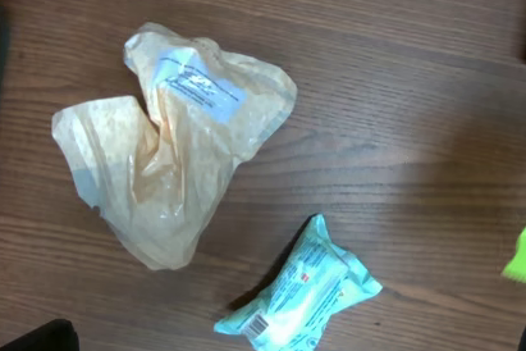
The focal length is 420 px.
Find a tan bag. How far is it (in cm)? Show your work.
Location: (152, 165)
Endpoints: (102, 216), (218, 46)
Size in the image = √((218 - 102)² + (216 - 46)²) = 206 px
True size ≈ 16.1 cm
Depth = focal length · true size / size in the image = 420 · 16.1 / 206 = 32.8 cm
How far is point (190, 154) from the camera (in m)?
0.320
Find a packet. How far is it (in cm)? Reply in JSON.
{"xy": [325, 281], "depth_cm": 34.2}
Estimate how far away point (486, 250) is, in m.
0.388
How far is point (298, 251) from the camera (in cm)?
35.0
